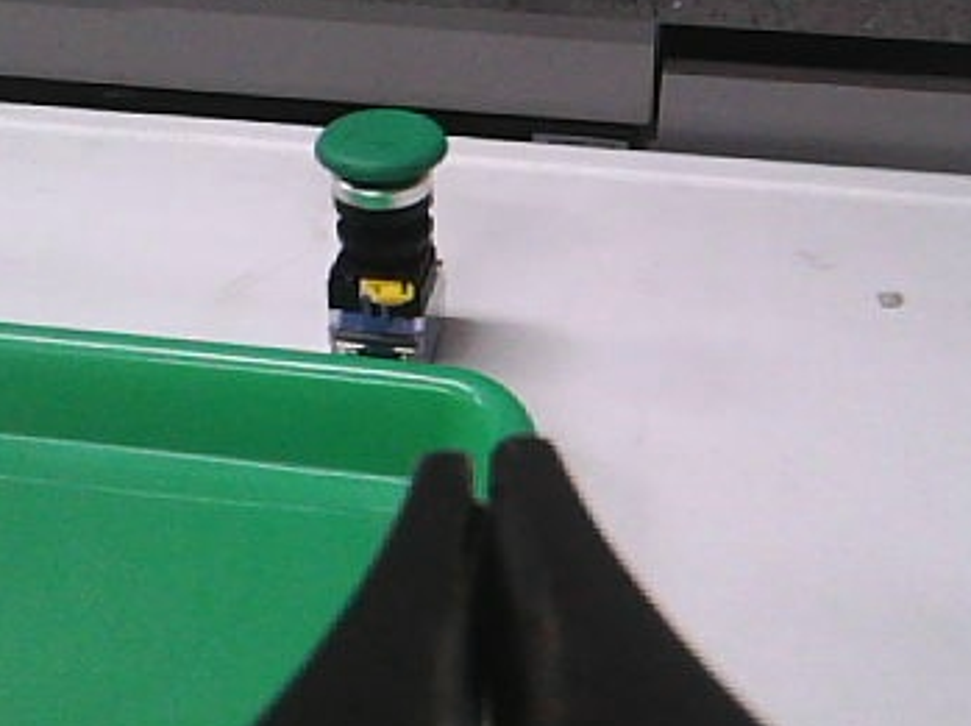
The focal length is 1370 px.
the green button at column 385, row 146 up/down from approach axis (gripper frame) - 2.3in down
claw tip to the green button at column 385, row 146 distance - 11.1in
